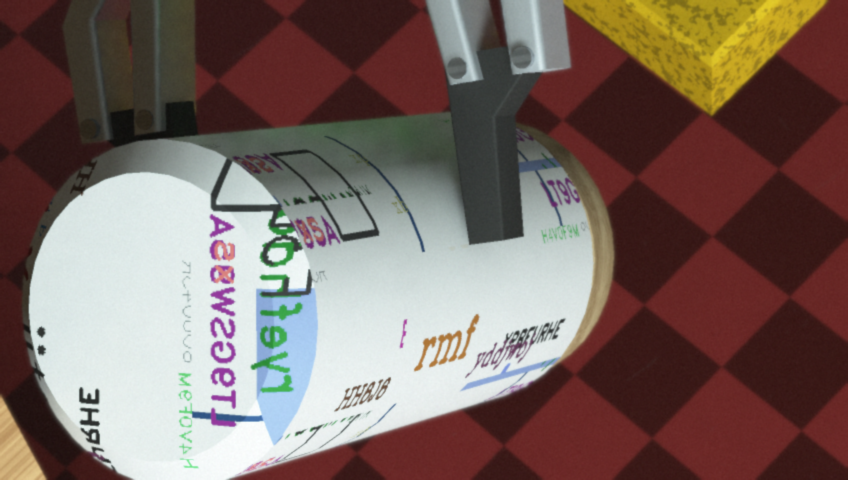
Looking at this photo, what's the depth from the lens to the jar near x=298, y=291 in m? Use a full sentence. The z-distance from the camera to the jar near x=298, y=291 is 0.53 metres.
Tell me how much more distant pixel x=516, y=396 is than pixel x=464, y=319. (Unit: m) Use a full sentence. Subtracting the depth of pixel x=464, y=319 from that of pixel x=516, y=396 gives 0.99 metres.
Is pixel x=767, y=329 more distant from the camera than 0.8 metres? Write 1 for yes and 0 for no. 1
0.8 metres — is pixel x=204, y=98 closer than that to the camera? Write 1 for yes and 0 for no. 0
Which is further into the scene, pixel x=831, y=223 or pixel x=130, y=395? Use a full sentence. Of pixel x=831, y=223 and pixel x=130, y=395, the camera is farther from pixel x=831, y=223.
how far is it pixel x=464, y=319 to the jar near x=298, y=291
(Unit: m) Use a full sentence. The segment joining pixel x=464, y=319 and the jar near x=298, y=291 has a length of 0.07 metres.
